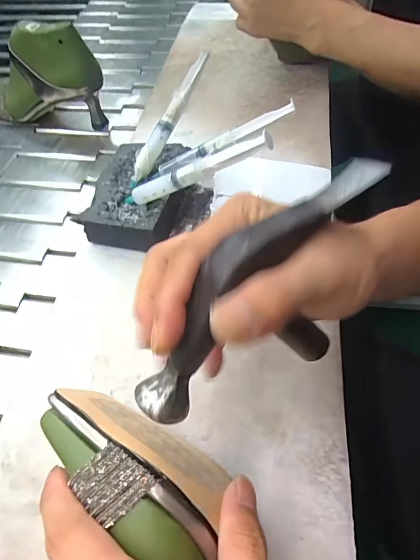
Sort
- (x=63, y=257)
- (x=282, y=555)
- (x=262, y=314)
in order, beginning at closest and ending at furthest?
(x=262, y=314) → (x=282, y=555) → (x=63, y=257)

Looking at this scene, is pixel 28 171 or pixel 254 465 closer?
pixel 254 465

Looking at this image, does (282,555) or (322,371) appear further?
(322,371)

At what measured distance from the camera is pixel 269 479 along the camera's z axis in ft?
0.82

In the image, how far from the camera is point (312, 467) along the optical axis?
25.2cm

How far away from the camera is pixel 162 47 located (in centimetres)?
76.7

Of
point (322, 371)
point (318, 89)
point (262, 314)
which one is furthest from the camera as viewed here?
point (318, 89)

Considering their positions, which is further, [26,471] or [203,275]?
[26,471]

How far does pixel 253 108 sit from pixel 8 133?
1.328 feet

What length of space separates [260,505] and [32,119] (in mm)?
641

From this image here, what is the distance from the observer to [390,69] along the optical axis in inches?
17.98

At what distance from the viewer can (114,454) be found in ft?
0.60

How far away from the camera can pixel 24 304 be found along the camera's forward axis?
406 millimetres

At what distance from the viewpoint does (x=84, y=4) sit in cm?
94.2

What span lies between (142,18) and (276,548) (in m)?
1.01

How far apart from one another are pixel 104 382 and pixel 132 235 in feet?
0.44

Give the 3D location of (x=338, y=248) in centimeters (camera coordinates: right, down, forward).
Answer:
(6.2, -1.5, 18.1)

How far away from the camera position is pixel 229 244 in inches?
6.91

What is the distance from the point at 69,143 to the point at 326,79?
15.91 inches

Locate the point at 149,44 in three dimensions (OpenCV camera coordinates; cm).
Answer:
(-12.6, -48.7, 77.3)

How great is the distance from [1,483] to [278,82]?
57.9 centimetres

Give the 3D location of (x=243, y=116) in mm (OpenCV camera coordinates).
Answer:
(44, -214, 490)

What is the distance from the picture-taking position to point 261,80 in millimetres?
550
